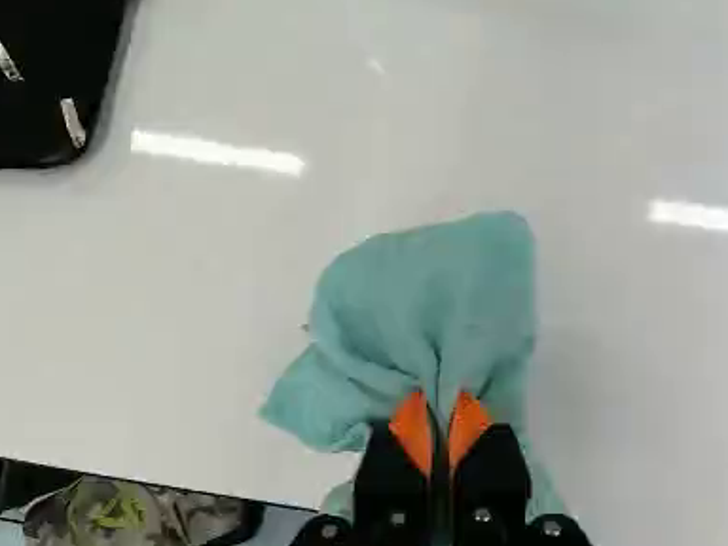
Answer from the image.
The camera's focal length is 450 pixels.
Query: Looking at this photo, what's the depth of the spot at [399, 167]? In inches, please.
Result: 14 in
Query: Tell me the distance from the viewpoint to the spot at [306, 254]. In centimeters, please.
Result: 36 cm
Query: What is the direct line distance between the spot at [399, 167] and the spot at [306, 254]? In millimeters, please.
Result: 98 mm
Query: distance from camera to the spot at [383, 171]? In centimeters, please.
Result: 37 cm
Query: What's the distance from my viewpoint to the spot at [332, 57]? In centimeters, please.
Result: 40 cm
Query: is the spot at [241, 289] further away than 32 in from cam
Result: no
